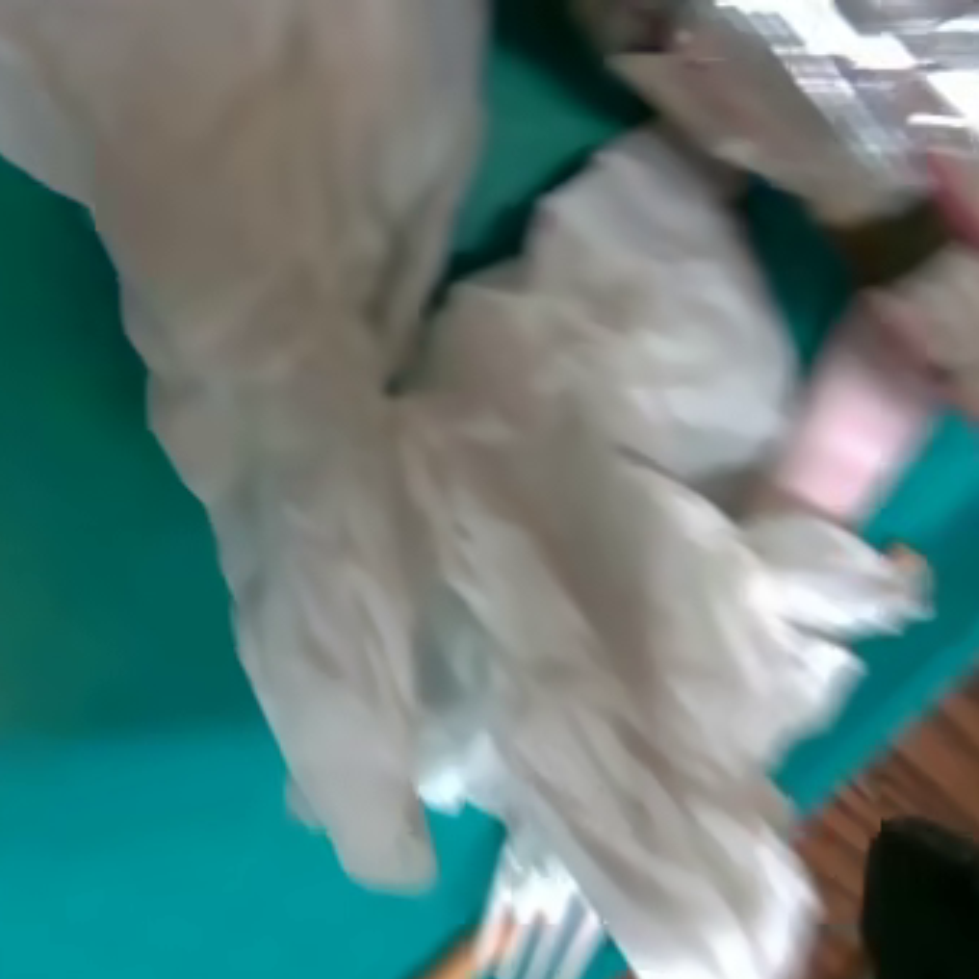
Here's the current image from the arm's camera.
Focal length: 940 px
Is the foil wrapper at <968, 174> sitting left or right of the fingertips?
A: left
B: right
B
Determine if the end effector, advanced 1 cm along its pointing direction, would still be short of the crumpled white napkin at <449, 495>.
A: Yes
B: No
A
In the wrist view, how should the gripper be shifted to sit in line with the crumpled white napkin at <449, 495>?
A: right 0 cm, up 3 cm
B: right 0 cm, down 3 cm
A
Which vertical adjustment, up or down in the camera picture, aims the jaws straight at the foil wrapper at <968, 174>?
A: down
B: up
B
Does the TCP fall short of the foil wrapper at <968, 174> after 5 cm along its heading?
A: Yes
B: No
B
